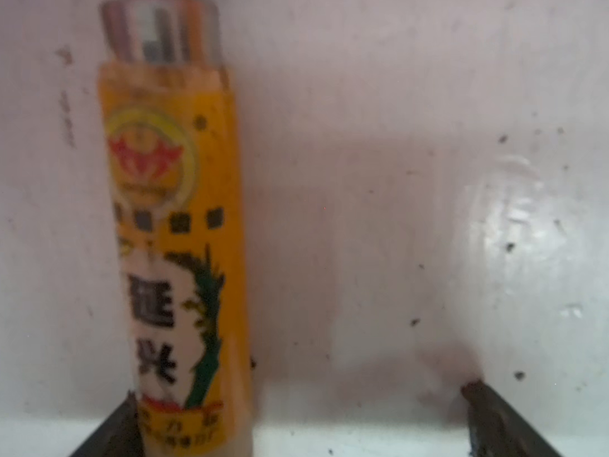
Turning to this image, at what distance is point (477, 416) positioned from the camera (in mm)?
91

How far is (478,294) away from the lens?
85 millimetres

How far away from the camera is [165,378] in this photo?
0.242ft

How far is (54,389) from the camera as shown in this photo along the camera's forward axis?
0.10m

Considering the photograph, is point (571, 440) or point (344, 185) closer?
point (344, 185)

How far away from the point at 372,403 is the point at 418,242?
1.73 inches

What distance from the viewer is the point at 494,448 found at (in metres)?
0.08

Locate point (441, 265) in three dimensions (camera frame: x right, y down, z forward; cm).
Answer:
(3.0, 0.7, 8.2)

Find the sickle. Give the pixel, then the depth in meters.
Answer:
(178,241), 0.065 meters

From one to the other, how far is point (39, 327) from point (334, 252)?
74 millimetres

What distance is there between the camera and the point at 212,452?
0.08 m

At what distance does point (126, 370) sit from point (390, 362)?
6.6 cm

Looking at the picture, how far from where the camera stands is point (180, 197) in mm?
63

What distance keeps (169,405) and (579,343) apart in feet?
0.30

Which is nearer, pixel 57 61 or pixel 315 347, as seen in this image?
pixel 57 61

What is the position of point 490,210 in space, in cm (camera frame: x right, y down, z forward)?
(3.8, -0.4, 7.6)

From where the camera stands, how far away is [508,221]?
77 mm

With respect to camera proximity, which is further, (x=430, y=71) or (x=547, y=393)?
(x=547, y=393)
